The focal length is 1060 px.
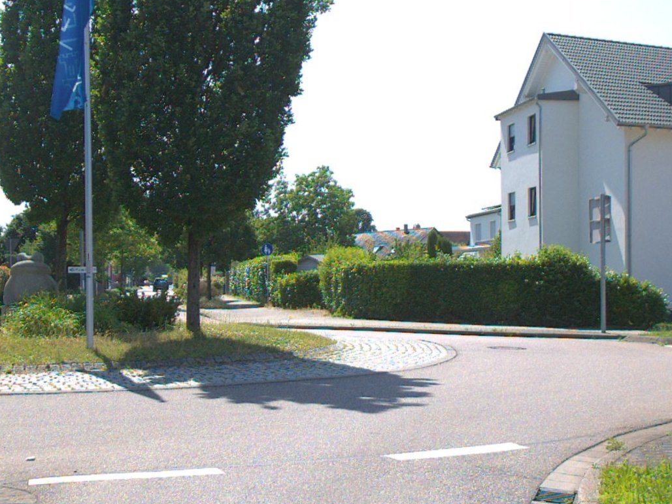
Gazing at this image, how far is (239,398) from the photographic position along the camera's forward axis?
42.0 ft

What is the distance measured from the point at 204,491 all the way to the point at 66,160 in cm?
1760

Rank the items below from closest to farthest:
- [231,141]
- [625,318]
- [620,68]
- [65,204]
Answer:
[231,141] → [65,204] → [625,318] → [620,68]

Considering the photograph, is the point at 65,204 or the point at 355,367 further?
the point at 65,204

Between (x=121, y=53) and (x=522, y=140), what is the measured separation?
94.1ft

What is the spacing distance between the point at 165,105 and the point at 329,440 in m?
9.25

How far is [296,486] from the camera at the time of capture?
313 inches

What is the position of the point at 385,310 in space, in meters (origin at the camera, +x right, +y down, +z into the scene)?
(1.75, 1.96, 37.60)

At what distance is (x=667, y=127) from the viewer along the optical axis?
38.6m

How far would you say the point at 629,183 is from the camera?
38.8 m

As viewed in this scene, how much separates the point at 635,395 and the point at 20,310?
1177 cm

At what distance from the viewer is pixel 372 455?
917 centimetres

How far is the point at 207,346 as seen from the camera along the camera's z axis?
1706cm

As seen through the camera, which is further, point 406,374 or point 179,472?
point 406,374

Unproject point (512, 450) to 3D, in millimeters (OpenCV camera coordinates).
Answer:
(1616, 1745, 9757)

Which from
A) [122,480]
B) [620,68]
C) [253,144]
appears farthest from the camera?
[620,68]

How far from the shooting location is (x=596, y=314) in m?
34.4

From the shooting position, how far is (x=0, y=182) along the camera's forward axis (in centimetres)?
2530

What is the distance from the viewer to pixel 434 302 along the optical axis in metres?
36.2

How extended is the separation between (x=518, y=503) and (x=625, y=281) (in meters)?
28.0

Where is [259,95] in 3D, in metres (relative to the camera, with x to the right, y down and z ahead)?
(-1.32, -2.58, 18.33)

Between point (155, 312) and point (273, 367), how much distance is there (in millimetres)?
5140

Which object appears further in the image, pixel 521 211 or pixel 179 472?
pixel 521 211
